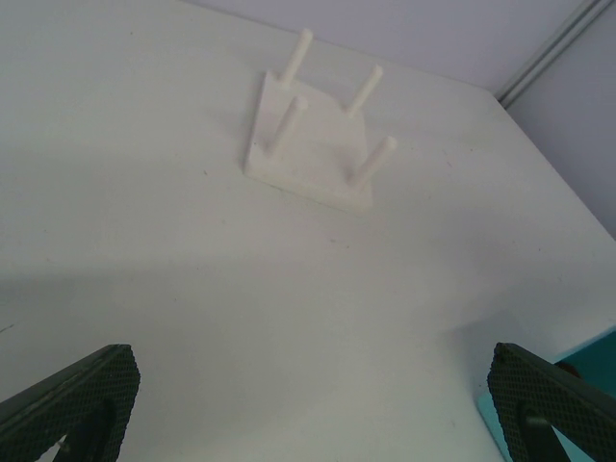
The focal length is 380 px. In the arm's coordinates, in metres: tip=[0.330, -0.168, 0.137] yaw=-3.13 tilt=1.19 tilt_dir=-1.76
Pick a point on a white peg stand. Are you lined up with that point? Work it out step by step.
White peg stand: pixel (321, 156)
Where the gripper would land if it went straight down: (196, 457)
Gap right in the picture ≈ 0.067 m
Gap up in the picture ≈ 0.245 m
Picture right, in the arm's axes = (cos(yaw), sin(yaw)) = (cos(-3.13), sin(-3.13)) = (-1.000, -0.012)
Picture up, in the arm's axes = (-sin(yaw), cos(yaw)) = (0.012, -1.000)
Move = gap right * picture right + gap up * picture up = 0.067 * (-1.000, -0.012) + 0.245 * (0.012, -1.000) = (-0.064, -0.246) m
Goal = tip + move = (0.330, -0.168) + (-0.064, -0.246) = (0.266, -0.414) m
Length of the move = sqrt((-0.064)^2 + (-0.246)^2) = 0.254 m
Lined up (within 0.02 m)? 0.254 >= 0.02, so no
